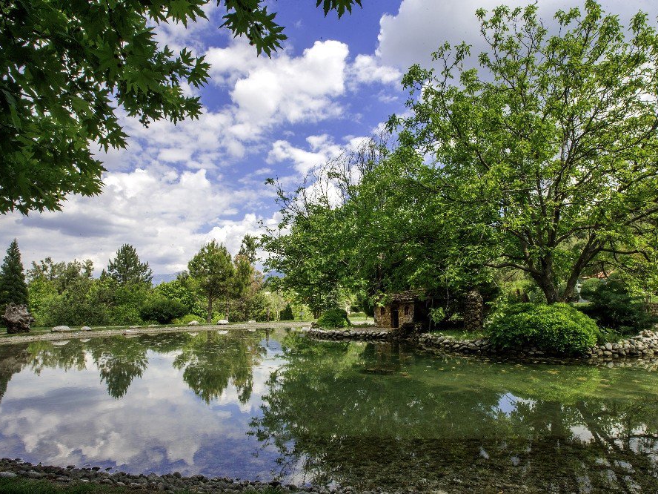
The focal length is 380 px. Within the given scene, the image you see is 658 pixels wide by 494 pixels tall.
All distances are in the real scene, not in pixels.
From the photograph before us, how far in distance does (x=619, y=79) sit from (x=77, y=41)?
49.2 feet

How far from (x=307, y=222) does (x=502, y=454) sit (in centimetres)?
2147

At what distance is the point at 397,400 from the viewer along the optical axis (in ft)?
24.5

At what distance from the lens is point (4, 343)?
17664mm

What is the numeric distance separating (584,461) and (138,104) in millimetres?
6389

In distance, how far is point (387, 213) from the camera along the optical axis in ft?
55.6

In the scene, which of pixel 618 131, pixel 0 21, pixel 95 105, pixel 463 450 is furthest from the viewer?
pixel 618 131

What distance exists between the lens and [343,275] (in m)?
20.8

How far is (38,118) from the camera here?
13.7ft

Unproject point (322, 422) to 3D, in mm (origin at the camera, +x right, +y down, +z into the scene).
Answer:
(-103, 2847, 6164)

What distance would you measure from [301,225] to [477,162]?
1368cm

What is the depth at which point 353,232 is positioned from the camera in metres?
19.3

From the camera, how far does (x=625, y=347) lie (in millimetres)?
12295

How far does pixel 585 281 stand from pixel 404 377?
24682 millimetres

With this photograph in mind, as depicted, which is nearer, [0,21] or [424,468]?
[0,21]

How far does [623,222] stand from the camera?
11379 millimetres

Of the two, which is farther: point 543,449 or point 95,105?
point 543,449

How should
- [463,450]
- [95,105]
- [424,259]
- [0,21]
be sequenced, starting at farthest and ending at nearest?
1. [424,259]
2. [463,450]
3. [95,105]
4. [0,21]

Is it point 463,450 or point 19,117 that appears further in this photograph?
point 463,450

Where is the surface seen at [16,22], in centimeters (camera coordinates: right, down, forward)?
(-222, -159, 271)

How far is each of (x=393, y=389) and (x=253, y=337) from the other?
50.8 ft

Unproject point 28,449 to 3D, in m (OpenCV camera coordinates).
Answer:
(-4.11, 2.77, 5.21)

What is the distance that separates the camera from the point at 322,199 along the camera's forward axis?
27176mm
